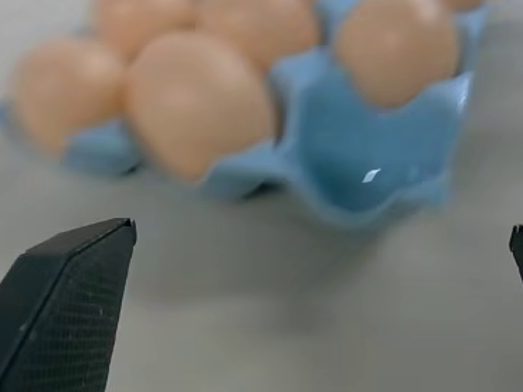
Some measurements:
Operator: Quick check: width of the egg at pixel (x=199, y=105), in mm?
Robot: About 39 mm
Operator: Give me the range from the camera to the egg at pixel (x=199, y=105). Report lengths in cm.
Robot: About 15.5 cm
